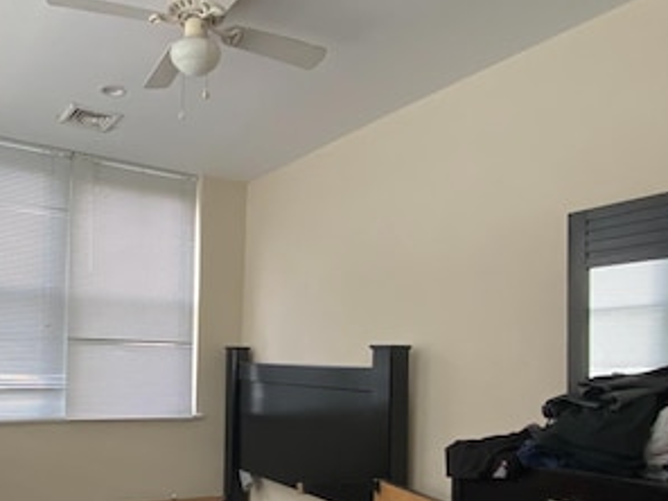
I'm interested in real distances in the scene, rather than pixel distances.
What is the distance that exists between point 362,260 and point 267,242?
0.95 meters

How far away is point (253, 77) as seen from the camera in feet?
9.26

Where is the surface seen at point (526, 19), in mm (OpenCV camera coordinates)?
(648, -801, 2555)

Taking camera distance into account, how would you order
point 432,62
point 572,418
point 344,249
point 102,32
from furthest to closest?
point 344,249, point 432,62, point 102,32, point 572,418

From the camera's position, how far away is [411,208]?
10.4ft

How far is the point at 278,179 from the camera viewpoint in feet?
13.5

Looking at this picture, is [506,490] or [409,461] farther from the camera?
[409,461]

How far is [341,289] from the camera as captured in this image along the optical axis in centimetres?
348

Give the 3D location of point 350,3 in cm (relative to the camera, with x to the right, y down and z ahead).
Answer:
(2, -84, 233)

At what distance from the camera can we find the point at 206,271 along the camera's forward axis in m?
4.09

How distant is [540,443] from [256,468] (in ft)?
7.12

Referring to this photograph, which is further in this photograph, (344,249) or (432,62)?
(344,249)

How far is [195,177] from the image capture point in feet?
13.6

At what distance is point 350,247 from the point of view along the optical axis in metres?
3.47

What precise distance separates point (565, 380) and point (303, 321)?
1.65m

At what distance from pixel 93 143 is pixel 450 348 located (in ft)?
7.68

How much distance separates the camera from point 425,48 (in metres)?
2.70

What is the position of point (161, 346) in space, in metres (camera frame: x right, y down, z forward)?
(-1.19, 0.66, 3.83)

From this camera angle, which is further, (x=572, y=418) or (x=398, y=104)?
(x=398, y=104)

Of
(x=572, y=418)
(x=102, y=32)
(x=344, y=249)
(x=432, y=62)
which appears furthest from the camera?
(x=344, y=249)

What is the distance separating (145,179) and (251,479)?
2.17m

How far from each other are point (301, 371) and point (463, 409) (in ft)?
3.39

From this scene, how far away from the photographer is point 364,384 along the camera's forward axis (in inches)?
120
